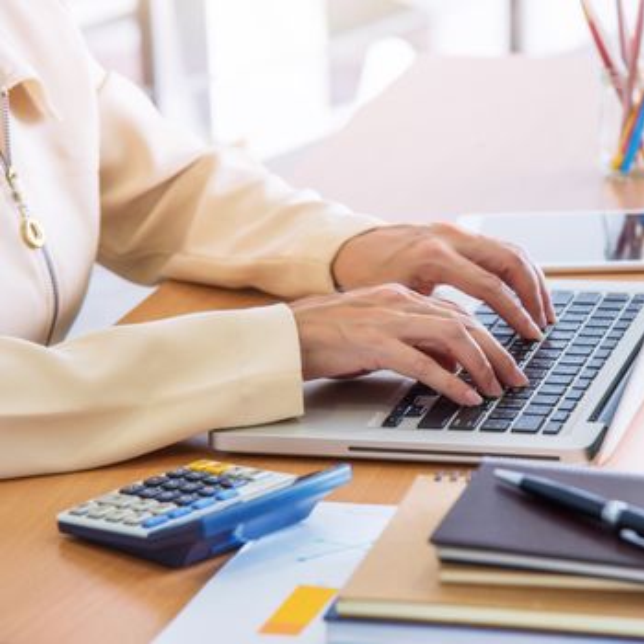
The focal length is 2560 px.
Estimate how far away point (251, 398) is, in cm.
177.2
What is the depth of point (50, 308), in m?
2.05
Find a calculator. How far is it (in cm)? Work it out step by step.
Location: (197, 508)
Edges: (61, 530), (348, 479)
Apparent size = √((348 − 61)² + (530 − 479)²) = 291 px
True size ≈ 18.3 cm
Distance = focal length × true size ÷ apparent size = 2560 × 18.3 ÷ 291 = 161.0 cm
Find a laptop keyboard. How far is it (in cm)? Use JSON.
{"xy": [540, 365], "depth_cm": 185.0}
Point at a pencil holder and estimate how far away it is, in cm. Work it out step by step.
Location: (637, 126)
Edges: (633, 175), (643, 72)
Apparent size = √((643 − 633)² + (175 − 72)²) = 103 px
True size ≈ 9.9 cm
Distance = focal length × true size ÷ apparent size = 2560 × 9.9 ÷ 103 = 246.1 cm
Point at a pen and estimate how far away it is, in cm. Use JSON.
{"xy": [619, 517], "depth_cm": 143.0}
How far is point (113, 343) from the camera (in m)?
1.80
